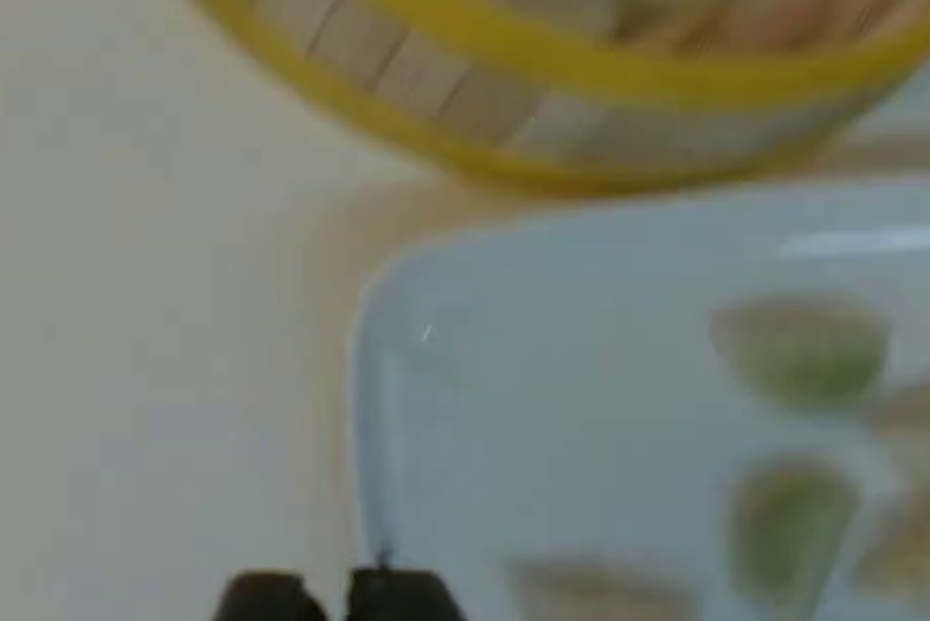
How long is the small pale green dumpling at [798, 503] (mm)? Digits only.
41
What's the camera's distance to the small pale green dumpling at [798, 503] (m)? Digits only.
0.441
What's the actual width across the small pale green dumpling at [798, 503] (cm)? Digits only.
2.8
